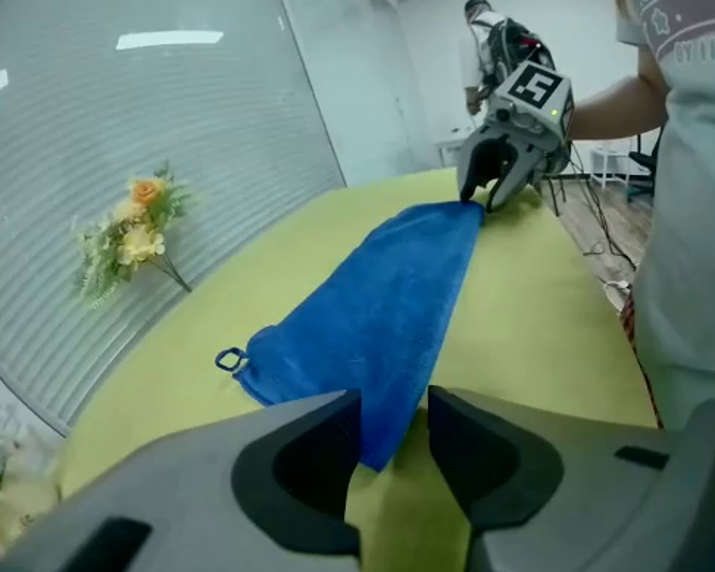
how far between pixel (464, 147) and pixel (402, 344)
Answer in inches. 10.8 in
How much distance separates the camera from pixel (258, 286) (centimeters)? 31.3 cm
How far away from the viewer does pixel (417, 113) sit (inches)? 70.1 in
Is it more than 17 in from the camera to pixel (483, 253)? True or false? false
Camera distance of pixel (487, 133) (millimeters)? 225 mm
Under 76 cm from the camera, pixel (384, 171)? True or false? false
